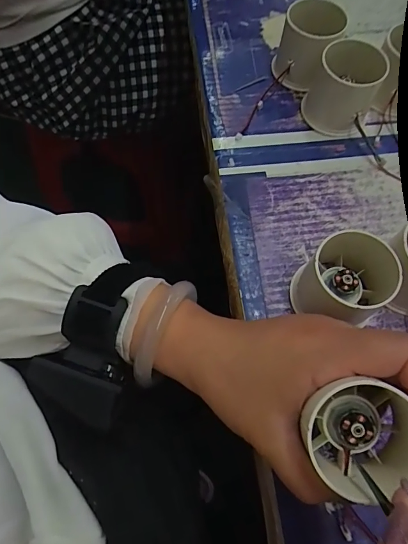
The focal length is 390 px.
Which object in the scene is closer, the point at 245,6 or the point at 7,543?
the point at 7,543

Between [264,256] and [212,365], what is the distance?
10.9 cm

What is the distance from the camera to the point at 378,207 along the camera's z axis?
0.304 meters

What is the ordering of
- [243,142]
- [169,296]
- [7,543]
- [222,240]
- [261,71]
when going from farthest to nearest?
[261,71] → [243,142] → [222,240] → [169,296] → [7,543]

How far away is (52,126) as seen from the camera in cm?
56.9

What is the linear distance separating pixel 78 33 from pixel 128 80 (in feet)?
0.271

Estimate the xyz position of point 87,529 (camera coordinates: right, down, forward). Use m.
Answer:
(-0.070, 0.156, 0.236)

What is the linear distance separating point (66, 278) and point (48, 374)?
6.5 centimetres

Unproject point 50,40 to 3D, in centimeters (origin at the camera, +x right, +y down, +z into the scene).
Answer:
(-20.1, -30.3, 51.1)

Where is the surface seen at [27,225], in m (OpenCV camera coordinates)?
(-0.115, -0.030, 0.255)

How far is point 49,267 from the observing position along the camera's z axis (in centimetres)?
23.9

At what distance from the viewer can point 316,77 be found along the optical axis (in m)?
0.327

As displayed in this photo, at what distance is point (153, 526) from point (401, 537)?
201mm

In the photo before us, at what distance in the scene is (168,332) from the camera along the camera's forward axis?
8.75 inches

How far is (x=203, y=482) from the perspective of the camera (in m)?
0.287

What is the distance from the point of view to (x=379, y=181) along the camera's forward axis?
1.031ft

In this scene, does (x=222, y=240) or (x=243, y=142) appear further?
(x=243, y=142)

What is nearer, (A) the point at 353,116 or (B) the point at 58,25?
(A) the point at 353,116

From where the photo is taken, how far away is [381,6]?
0.404 metres

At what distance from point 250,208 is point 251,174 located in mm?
33

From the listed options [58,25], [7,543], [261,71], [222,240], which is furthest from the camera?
[58,25]

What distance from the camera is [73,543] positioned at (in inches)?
9.10

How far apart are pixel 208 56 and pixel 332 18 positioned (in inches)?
4.50
